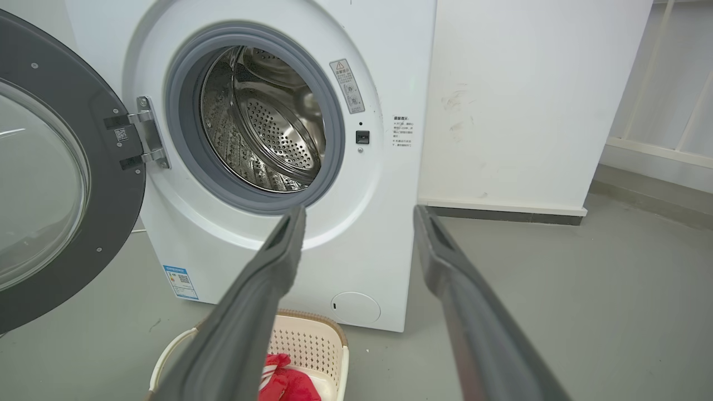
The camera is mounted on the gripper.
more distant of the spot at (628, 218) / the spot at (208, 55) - The spot at (628, 218)
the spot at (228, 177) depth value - 0.61 m
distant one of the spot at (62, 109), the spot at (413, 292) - The spot at (413, 292)
